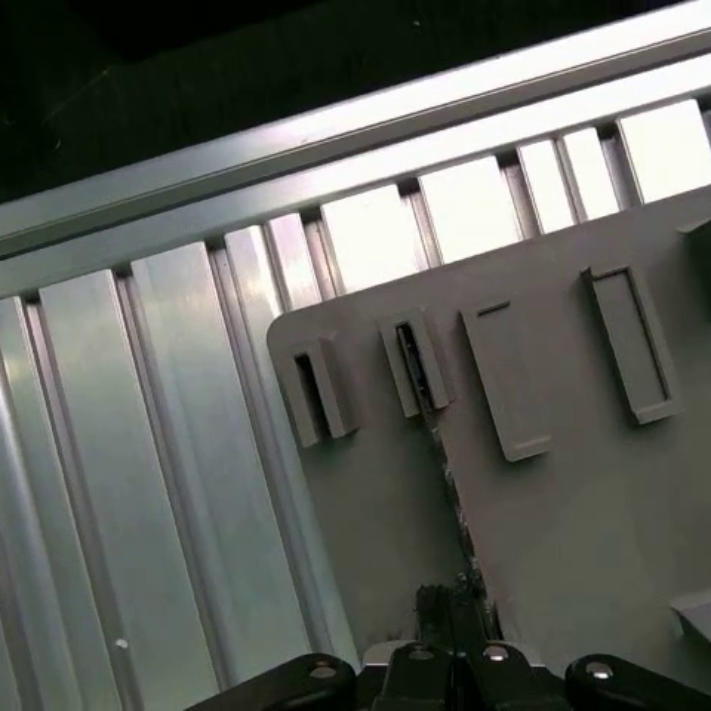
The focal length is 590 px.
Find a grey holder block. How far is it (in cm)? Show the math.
Location: (622, 302)
Edge pixels: (611, 268), (661, 418)
Apparent span = sqrt((661 - 611)**2 + (418 - 268)**2) = 158 px
Physical span ~ 5.5 cm
Depth = focal length * physical span / apparent span = 590 * 5.5 / 158 = 20.5 cm
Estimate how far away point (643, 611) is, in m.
0.213
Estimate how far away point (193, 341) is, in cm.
22.9
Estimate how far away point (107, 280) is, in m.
0.231
